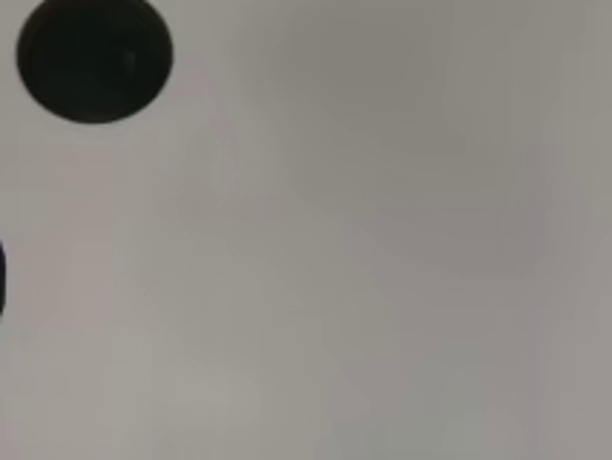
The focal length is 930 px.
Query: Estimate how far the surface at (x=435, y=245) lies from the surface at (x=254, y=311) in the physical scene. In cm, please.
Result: approximately 7.3 cm
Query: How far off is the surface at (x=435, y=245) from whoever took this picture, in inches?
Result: approximately 13.9 in
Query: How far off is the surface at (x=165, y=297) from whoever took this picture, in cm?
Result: approximately 33.2 cm
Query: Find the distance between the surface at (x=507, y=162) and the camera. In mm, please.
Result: approximately 367 mm
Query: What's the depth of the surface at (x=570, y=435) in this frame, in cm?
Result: approximately 33.5 cm
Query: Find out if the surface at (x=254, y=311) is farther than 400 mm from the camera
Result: no
